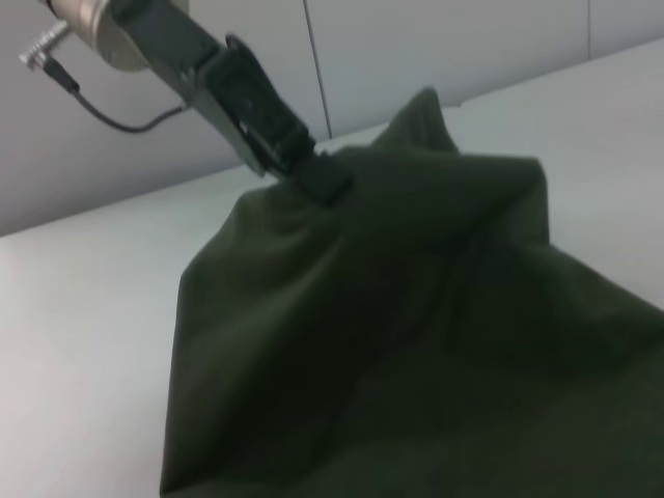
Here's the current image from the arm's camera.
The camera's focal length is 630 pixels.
**Question:** How far does the camera sit from the spot at pixel column 631, row 230 in cm?
**Answer:** About 44.2 cm.

**Question:** How far is the spot at pixel column 544, row 86 from where the picture was taken in cm?
**Answer:** About 81.9 cm.

**Question:** Does the gap between the lens and the spot at pixel column 467, row 282 exceed 30 cm? Reply YES or NO.
**Answer:** YES.

